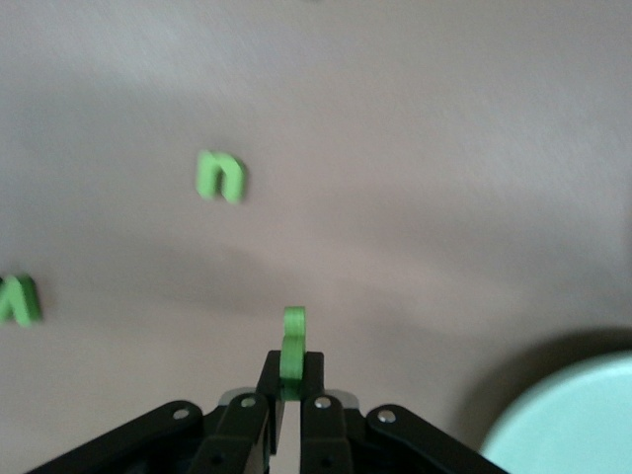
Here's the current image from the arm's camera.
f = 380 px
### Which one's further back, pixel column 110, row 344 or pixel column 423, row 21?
pixel column 110, row 344

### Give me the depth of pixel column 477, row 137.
about 203 mm

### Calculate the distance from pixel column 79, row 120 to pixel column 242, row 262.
about 120 mm

